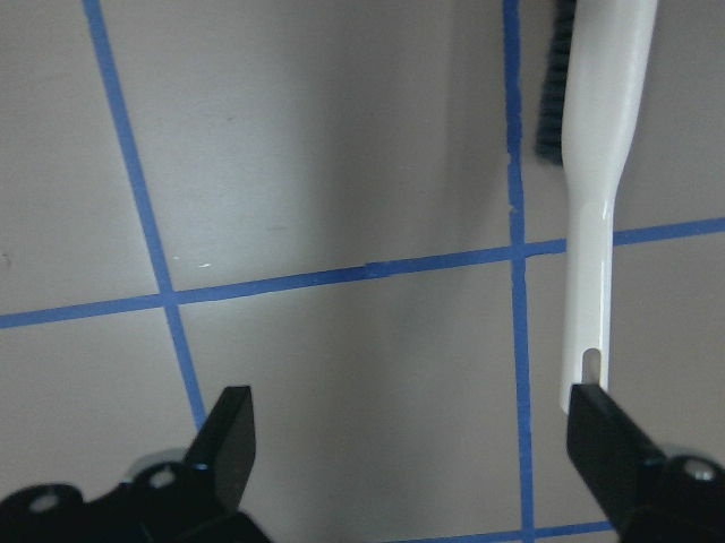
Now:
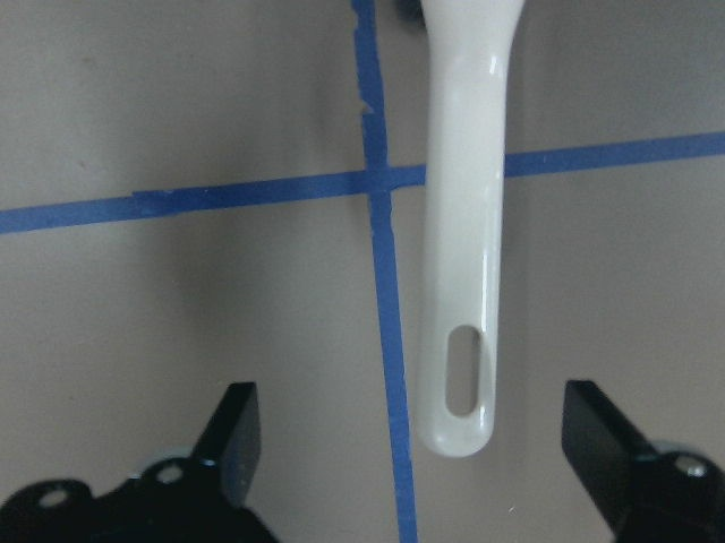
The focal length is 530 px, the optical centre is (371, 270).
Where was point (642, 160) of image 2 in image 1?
[692, 234]
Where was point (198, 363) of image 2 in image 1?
[394, 368]
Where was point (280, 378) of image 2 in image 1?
[446, 377]
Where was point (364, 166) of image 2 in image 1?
[509, 244]
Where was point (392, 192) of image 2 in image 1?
[526, 259]
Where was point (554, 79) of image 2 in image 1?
[633, 188]
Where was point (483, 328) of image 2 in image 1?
[599, 351]
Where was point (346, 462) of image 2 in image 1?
[486, 433]
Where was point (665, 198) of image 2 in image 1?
[708, 258]
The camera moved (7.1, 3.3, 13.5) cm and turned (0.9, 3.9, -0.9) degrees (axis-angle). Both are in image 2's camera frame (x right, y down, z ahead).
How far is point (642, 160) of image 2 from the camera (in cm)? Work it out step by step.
In image 1: (692, 234)
Lens distortion: small
Without the rotation = (692, 234) rotated by (-0.9, -3.9, 0.9) degrees = (645, 248)
Shift in y = 248 - 160 = 88 px
Pixels from centre = 248 - 270 = -22 px
Depth = (focal length · move down - pixels from centre · move ahead) / shift = (530 · 3.3 - (-22) · 13.5) / 88 = (1749 - (-297)) / 88 = 2046 / 88 = 23.2 cm
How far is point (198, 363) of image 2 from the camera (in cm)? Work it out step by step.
In image 1: (394, 368)
Lens distortion: small
Without the rotation = (394, 368) rotated by (-0.9, -3.9, 0.9) degrees = (356, 377)
Shift in x = 356 - 198 = 158 px
Pixels from centre = 356 - 371 = -15 px
Depth = (focal length · move right - pixels from centre · move ahead) / shift = (530 · 7.1 - (-15) · 13.5) / 158 = (3763 - (-202.5)) / 158 = 3965.5 / 158 = 25.1 cm
